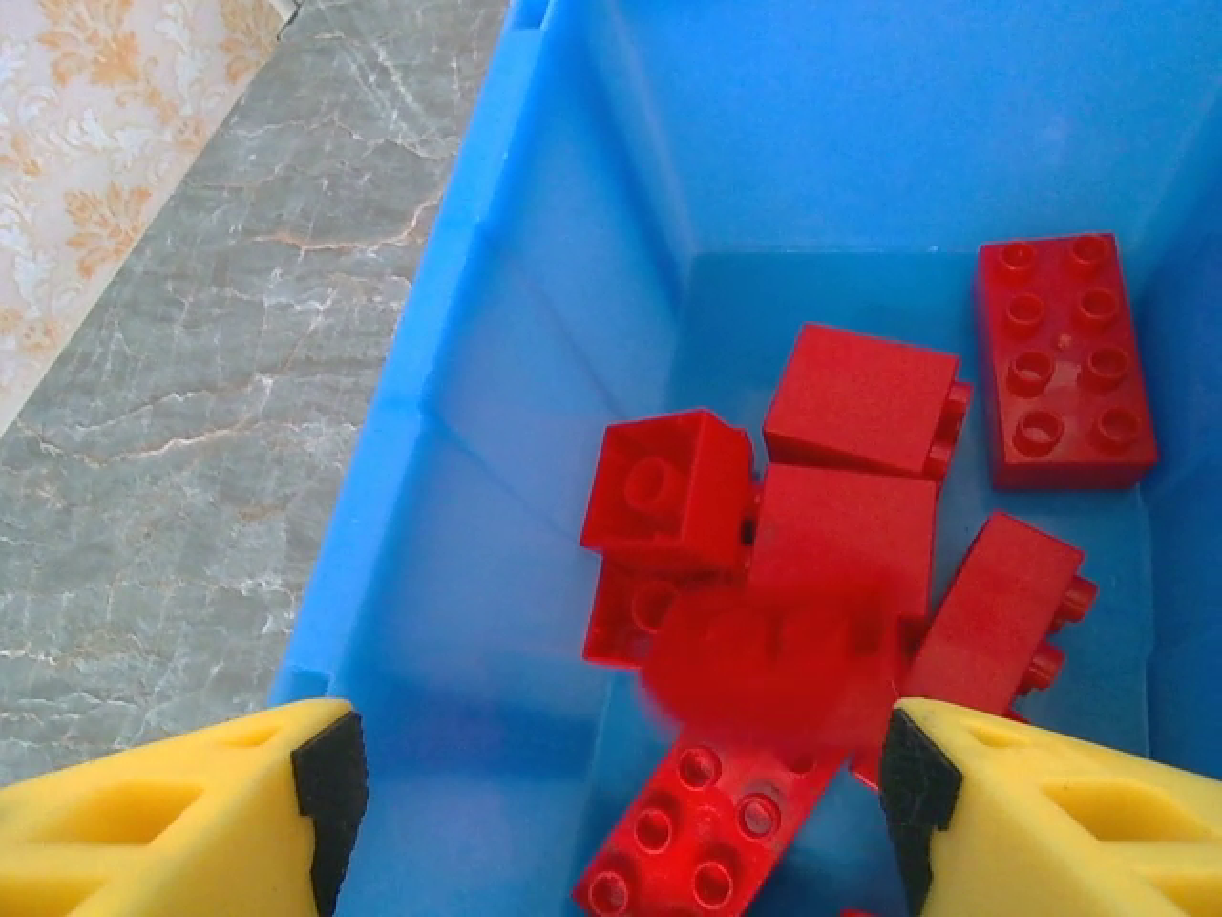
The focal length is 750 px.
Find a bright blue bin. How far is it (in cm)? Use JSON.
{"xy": [694, 176], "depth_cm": 20.6}
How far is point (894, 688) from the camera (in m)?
0.150
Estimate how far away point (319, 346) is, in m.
0.286
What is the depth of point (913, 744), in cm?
8.3
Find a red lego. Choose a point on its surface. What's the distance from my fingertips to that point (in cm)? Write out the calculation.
Where the fingertips would meet: at (621, 733), depth ≈ 9.3 cm
Red lego: at (1066, 409), depth ≈ 17.6 cm
Forward = object depth - fingertip depth = 17.6 - 9.3 = 8.3 cm
Right of the fingertips ≈ 10.6 cm
Down from the fingertips ≈ -4.5 cm
Straight-line distance = sqrt(forward^2 + right^2 + down^2) = sqrt(8.3^2 + 10.6^2 + (-4.5)^2) = 14.2 cm
